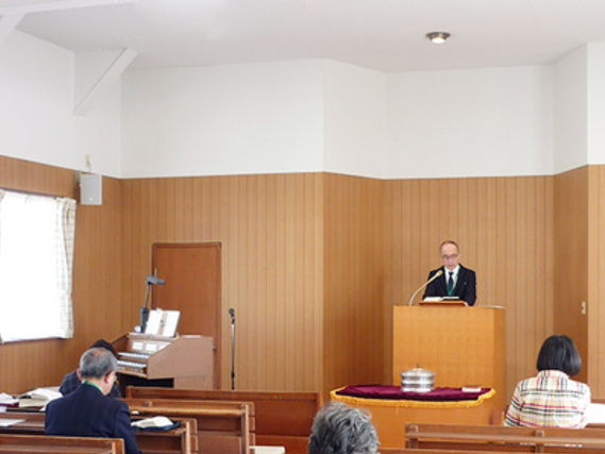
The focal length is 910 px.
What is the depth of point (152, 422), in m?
4.75
